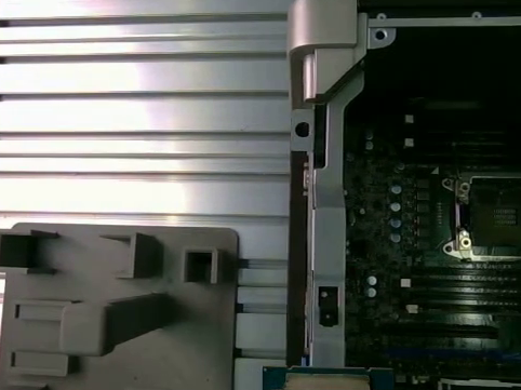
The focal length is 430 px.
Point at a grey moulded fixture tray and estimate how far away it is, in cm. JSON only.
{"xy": [115, 309], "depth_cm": 26.0}
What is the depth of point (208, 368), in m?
0.37
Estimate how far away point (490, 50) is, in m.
0.25
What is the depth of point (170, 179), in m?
0.40
